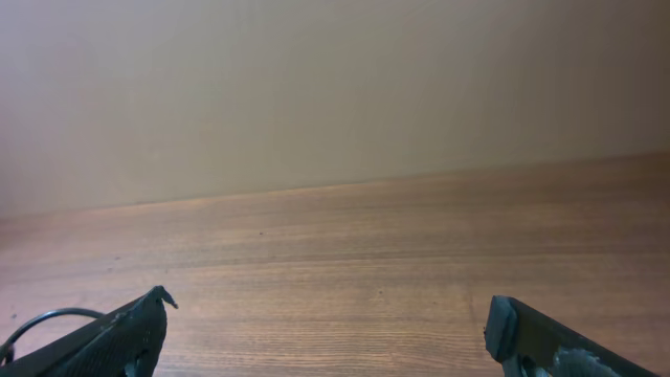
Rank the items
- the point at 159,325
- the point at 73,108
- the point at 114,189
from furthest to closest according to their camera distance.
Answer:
the point at 114,189 > the point at 73,108 > the point at 159,325

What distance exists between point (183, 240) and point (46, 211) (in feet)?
1.544

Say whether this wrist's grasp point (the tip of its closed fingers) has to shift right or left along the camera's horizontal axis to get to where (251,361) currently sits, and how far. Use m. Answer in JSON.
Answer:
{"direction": "left", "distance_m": 0.074}

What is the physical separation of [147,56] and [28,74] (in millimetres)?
249

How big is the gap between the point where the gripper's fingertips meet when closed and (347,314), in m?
0.270

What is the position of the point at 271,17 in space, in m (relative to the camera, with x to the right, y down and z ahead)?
(-0.096, -0.273, 0.541)

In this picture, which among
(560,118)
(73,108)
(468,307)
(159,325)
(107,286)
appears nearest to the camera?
(159,325)

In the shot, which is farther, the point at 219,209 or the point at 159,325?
the point at 219,209

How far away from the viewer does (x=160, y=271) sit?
18.68 inches

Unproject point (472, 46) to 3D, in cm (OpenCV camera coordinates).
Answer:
(21.9, -21.9, 52.5)

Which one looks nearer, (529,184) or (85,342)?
(85,342)

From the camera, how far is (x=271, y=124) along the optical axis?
61.8 cm

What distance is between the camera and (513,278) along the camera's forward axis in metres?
0.355

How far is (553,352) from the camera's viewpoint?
70mm

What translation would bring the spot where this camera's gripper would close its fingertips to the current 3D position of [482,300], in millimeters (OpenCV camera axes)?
(149, 76, 239)

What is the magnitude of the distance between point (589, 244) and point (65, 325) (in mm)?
620

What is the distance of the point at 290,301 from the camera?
14.89 inches

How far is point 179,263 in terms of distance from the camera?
1.596 ft

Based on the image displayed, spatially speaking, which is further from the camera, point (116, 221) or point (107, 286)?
point (116, 221)

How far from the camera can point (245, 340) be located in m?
0.337

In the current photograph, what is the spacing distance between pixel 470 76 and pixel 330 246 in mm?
352

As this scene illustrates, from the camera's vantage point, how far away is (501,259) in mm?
382

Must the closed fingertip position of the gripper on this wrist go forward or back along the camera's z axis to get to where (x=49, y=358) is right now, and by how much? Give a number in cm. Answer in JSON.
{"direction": "back", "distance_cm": 3.6}

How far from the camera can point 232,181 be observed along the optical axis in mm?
679

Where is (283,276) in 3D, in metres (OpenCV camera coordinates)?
(-0.060, 0.110, 0.419)

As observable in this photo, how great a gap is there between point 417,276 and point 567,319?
0.141m

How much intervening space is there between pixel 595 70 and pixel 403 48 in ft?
0.968
